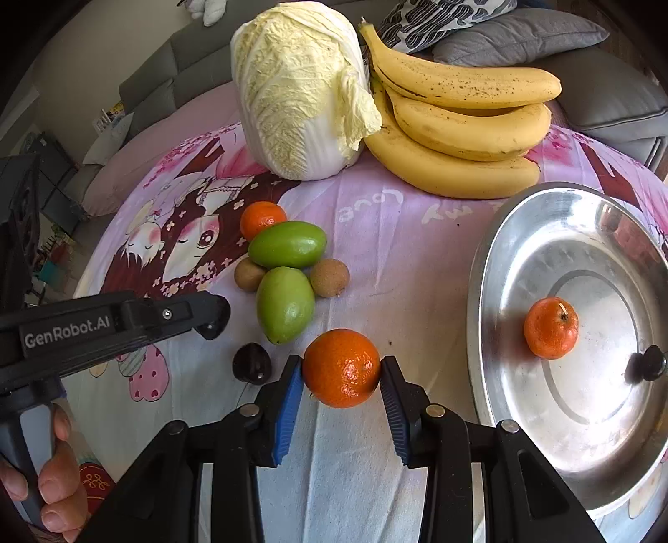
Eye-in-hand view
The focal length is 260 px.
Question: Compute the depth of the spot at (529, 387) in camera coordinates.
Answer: about 4.6 in

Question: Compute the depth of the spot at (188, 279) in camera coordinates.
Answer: about 8.8 in

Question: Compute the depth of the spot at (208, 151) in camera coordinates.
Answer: about 13.6 in

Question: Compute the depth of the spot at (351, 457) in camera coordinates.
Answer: about 5.0 in

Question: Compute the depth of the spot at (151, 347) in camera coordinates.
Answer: about 7.8 in

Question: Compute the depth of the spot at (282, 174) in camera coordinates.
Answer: about 8.7 in

